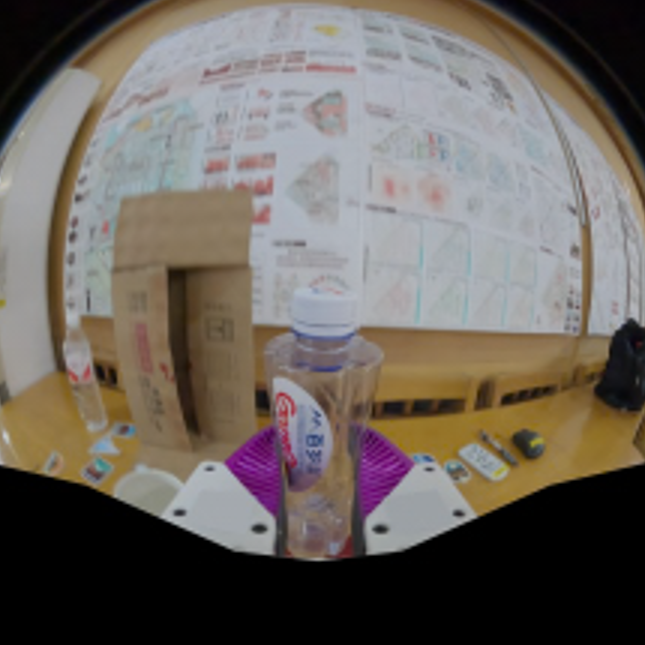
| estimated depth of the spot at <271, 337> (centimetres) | 53.6 |
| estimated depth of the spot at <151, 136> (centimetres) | 42.0 |
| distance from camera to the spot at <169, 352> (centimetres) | 30.9 |
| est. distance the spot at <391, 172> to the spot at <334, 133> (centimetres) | 14.7 |
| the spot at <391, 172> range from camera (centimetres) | 46.8 |
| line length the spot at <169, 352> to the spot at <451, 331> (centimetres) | 56.2 |
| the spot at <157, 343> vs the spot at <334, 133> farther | spot at <334, 133> |
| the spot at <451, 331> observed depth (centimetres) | 55.6 |
